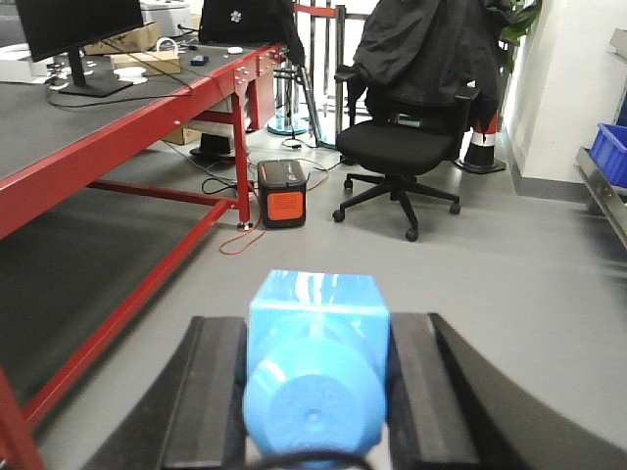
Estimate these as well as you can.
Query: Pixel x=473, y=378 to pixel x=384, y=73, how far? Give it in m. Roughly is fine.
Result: About 2.3 meters.
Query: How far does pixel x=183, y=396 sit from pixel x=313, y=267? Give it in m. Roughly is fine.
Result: About 2.0 meters.
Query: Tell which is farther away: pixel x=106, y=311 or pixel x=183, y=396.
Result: Pixel x=106, y=311.
